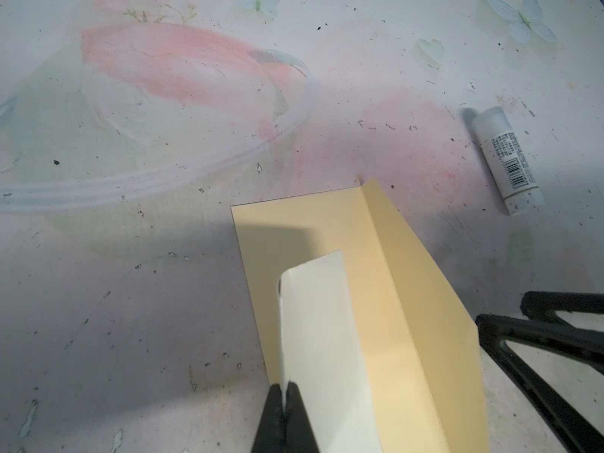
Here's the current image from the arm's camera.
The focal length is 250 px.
Query: Identify the one closer to the camera: the counter located at column 86, row 293 or the point at column 152, row 101.
Result: The counter located at column 86, row 293.
Query: Who's closer to the camera, the envelope located at column 407, row 321 or the point at column 453, row 26?
Result: The envelope located at column 407, row 321.
Query: Between the point at column 132, row 91 and the point at column 544, row 242, what's closest to the camera?
Result: The point at column 132, row 91.
